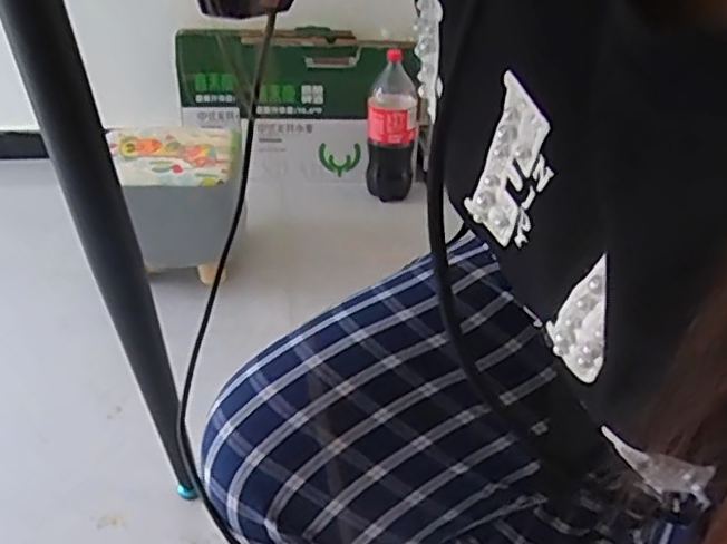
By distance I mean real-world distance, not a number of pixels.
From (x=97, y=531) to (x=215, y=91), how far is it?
1112 millimetres

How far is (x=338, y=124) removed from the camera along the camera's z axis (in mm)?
1708

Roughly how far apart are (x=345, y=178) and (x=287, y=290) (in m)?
0.312

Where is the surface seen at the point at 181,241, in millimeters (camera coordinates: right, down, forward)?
(-306, -52, 1192)

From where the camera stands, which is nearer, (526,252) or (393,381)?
(526,252)

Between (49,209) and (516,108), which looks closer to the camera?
(516,108)

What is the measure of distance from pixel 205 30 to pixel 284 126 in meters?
0.275

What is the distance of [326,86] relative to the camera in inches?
65.95

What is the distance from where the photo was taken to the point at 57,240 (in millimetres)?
1590

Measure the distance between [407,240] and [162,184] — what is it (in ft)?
2.574

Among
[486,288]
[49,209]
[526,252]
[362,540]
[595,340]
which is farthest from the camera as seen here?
[49,209]

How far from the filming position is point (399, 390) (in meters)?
0.469

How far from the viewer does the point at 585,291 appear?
27.9 centimetres

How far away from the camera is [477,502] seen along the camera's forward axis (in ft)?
1.566

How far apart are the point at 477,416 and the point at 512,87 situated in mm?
254

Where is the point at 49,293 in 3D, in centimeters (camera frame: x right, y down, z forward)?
(-66.7, 4.6, 150.9)

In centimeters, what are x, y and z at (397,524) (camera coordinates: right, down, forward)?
(2.2, 16.4, 46.0)

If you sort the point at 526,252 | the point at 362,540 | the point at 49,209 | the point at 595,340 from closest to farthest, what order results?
1. the point at 595,340
2. the point at 526,252
3. the point at 362,540
4. the point at 49,209

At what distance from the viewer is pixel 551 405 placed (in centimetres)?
48.5

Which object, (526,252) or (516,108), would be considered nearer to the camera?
(516,108)

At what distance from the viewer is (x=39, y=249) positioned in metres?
1.564

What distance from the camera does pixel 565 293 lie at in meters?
0.302

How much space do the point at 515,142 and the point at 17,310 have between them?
1411mm
